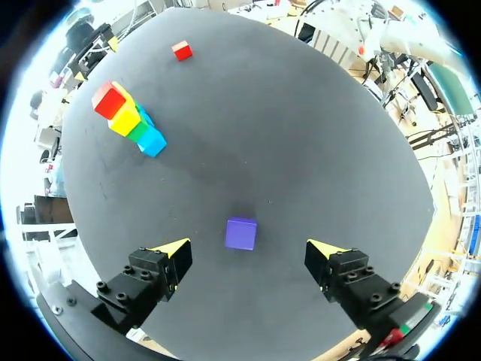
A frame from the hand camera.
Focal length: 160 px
* **the purple cube at <241, 229> physical width:** 3 centimeters.
